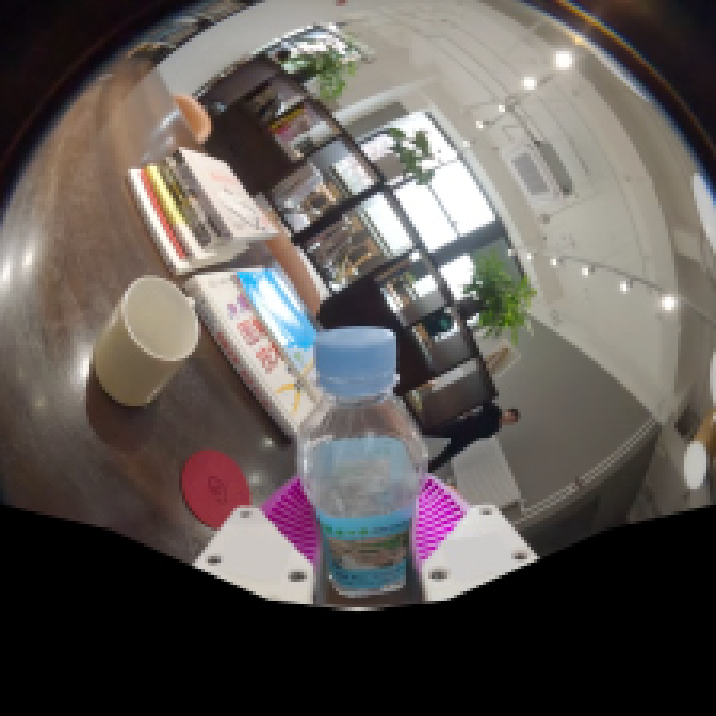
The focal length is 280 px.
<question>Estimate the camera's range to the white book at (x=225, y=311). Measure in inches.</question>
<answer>14</answer>
